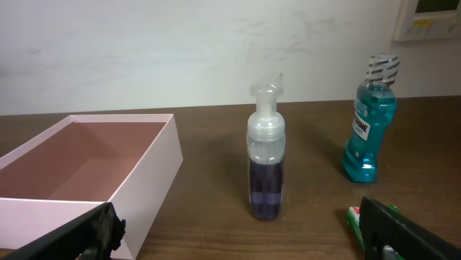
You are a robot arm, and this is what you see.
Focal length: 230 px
From the fingertips, the distance to the spray bottle at (266,139) comes to 15.2 cm.
